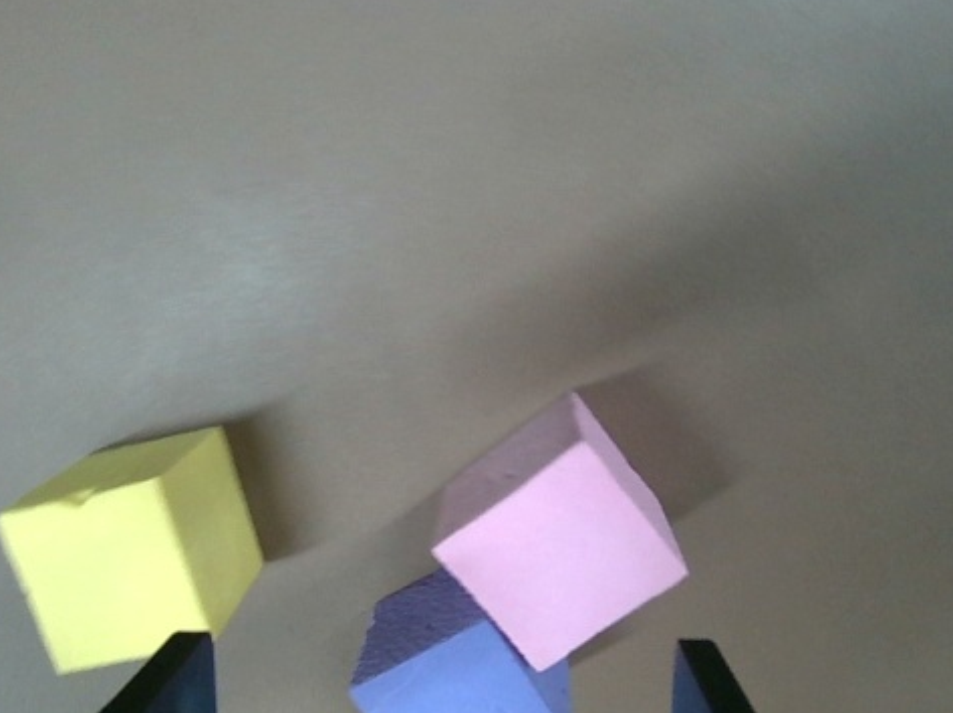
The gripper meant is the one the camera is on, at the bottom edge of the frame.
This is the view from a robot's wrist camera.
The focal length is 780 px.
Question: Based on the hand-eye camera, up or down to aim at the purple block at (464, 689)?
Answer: down

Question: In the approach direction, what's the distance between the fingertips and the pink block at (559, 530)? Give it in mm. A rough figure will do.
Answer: 96 millimeters

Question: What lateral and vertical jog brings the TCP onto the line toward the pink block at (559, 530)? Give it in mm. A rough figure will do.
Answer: right by 32 millimeters, then up by 6 millimeters

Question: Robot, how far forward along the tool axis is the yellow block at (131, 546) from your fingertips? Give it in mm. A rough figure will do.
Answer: 97 millimeters

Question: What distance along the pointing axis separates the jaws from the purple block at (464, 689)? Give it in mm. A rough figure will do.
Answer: 109 millimeters

